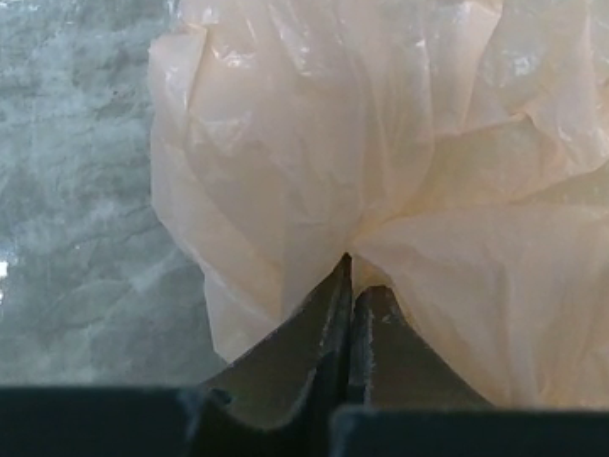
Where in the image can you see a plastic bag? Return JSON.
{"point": [525, 93]}
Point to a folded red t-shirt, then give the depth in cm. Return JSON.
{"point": null, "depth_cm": null}
